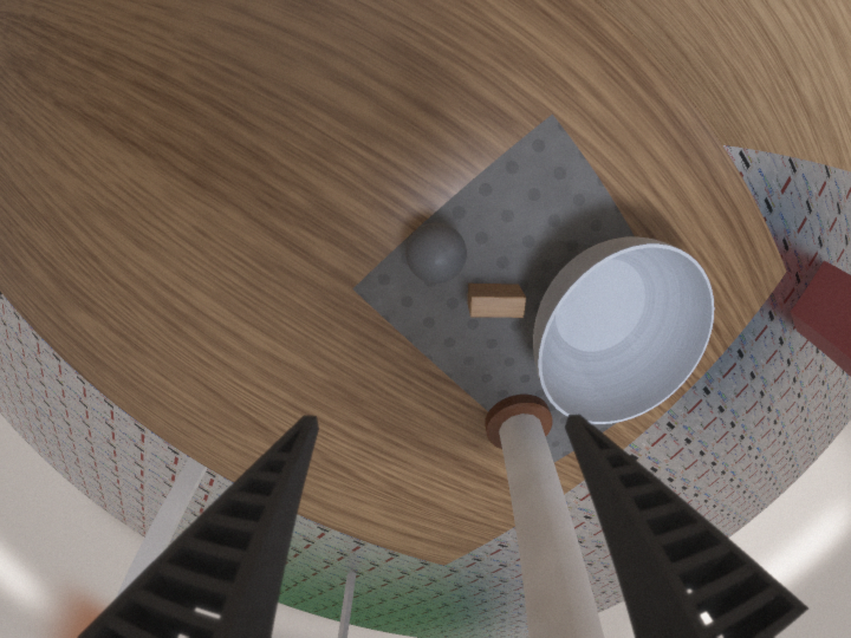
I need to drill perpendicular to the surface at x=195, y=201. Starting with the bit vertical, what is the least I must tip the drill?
0 deg
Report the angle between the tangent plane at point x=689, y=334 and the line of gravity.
10 deg
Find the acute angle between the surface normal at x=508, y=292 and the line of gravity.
88 deg
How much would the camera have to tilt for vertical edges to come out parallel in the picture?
63 deg
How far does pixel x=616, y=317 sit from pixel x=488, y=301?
17.1 cm
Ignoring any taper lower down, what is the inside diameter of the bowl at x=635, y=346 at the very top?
19.7 cm
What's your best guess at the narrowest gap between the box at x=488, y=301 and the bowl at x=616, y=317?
1.3 cm
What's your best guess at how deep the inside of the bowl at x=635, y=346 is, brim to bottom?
8.5 cm
